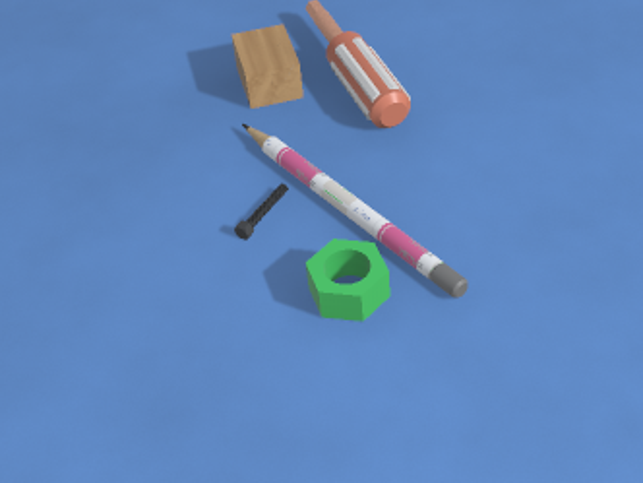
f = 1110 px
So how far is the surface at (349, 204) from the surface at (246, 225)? about 39mm
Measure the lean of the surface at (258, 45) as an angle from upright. about 90 degrees
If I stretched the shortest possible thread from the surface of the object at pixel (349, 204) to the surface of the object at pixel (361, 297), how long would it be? about 8mm
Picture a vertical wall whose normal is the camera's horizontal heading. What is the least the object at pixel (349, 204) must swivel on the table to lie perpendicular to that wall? about 35 degrees
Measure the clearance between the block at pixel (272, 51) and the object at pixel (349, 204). about 15mm
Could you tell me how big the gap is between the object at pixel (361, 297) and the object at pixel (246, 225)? about 33mm
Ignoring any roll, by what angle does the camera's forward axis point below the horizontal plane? about 45 degrees
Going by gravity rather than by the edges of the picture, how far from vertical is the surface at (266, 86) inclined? about 0 degrees
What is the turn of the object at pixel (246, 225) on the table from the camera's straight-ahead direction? about 37 degrees
